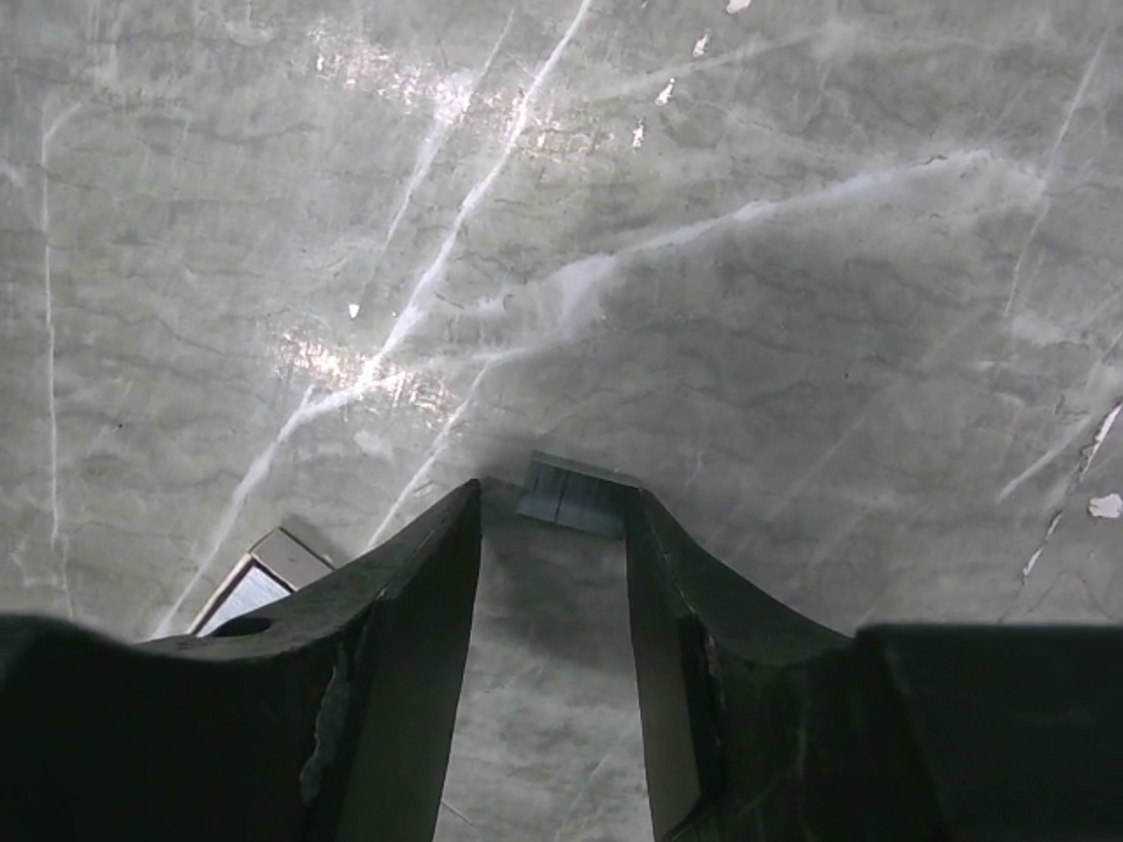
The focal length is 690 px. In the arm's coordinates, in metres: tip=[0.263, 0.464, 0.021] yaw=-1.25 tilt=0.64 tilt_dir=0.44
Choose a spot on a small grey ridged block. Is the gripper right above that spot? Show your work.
Small grey ridged block: at (574, 495)
Where the gripper would land: (550, 500)
Error right in the picture ≈ 0.005 m
Error up in the picture ≈ 0.002 m
Picture right, in the arm's axes = (cos(yaw), sin(yaw)) = (cos(-1.25), sin(-1.25)) = (0.315, -0.949)
Picture up, in the arm's axes = (-sin(yaw), cos(yaw)) = (0.949, 0.315)
Move = error right × picture right + error up × picture up = 0.005 × (0.315, -0.949) + 0.002 × (0.949, 0.315) = (0.003, -0.004) m
Target = tip + move = (0.263, 0.464) + (0.003, -0.004) = (0.266, 0.460) m
Length of the move = √(0.003² + (-0.004)²) = 0.005 m
Lined up (within 0.02 m)? 0.005 < 0.02, so yes
